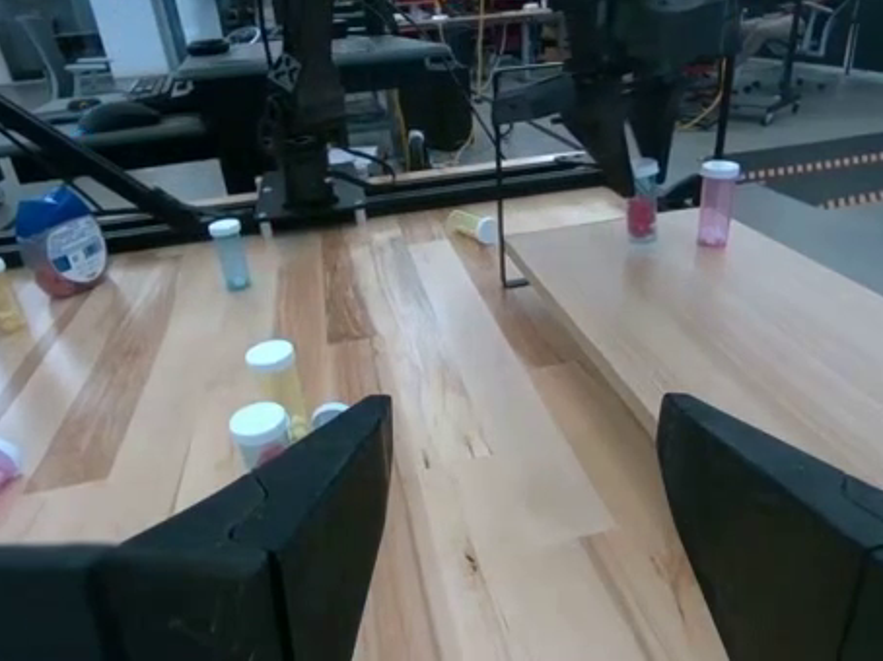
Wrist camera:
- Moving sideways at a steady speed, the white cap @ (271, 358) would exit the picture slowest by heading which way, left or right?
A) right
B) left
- A) right
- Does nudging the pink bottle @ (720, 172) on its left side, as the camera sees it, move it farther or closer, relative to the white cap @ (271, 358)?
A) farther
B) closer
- A) farther
